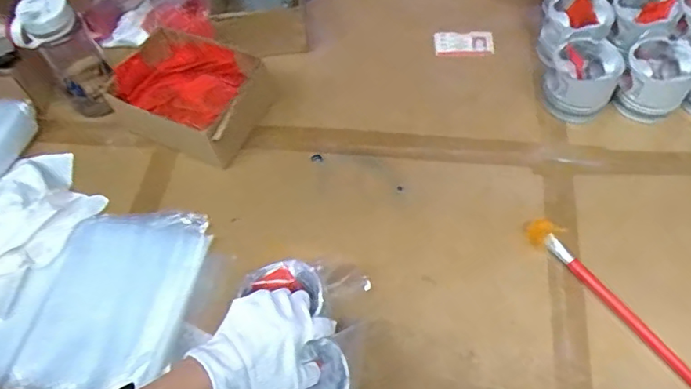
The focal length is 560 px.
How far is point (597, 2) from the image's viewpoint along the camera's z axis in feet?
2.779

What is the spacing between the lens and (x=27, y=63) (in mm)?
783

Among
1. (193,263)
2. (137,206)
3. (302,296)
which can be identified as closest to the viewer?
(302,296)

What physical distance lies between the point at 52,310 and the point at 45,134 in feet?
1.021

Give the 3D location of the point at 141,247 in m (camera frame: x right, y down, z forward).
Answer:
(-0.269, 0.070, 0.736)

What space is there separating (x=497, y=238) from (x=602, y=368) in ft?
0.620

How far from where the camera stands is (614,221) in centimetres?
72.3

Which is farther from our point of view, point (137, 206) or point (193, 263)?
point (137, 206)

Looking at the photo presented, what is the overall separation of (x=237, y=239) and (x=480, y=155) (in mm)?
360

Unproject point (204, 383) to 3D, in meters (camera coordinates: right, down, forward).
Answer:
(-0.131, 0.174, 0.517)

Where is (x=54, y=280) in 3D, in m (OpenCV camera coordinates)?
(-0.372, 0.110, 0.714)

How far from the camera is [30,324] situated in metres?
0.698

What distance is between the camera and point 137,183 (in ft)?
2.761

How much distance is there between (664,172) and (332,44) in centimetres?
52.4

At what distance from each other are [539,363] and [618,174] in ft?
0.971

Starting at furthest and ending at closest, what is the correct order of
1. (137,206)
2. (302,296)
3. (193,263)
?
(137,206) > (193,263) > (302,296)

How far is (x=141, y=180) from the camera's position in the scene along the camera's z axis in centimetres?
84.0

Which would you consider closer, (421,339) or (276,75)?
(421,339)

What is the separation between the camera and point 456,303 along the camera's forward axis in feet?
2.220

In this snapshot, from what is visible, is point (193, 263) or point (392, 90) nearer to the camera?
point (193, 263)

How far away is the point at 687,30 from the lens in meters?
0.808

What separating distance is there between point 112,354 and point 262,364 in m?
0.252

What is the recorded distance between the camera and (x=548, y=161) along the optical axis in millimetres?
783
